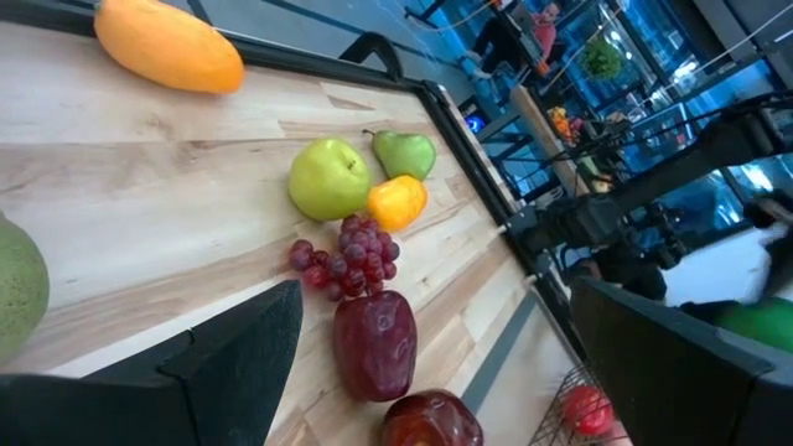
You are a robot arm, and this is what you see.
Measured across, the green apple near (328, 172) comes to 3 inches.
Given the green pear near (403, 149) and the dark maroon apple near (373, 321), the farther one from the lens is the green pear.
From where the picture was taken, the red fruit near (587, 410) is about 21 inches away.
